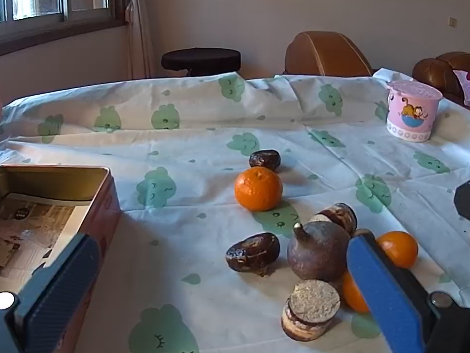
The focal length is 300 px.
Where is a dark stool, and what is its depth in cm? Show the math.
Position in the image: (199, 62)
Endpoints: (161, 61), (240, 61)
Span in the image = 240 - 161 = 79 px
True span ≈ 57.8 cm
Depth = focal length × true span / span in the image = 300 × 57.8 / 79 = 219.5 cm
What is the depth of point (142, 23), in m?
2.217
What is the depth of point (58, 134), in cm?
41.6
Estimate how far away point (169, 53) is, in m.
2.250
